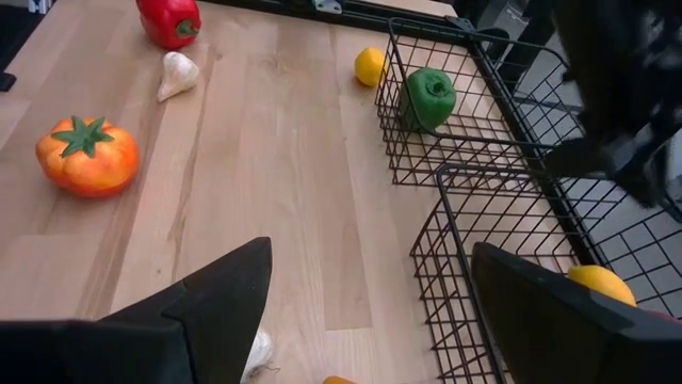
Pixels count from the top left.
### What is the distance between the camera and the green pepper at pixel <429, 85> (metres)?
Around 0.476 m.

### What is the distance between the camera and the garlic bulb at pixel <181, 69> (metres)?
Around 0.434 m.

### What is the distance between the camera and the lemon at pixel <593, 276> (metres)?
Around 0.383 m.

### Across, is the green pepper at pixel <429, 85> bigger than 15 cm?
No.

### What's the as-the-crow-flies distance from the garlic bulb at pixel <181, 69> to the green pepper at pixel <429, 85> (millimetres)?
Straight line: 327 mm.

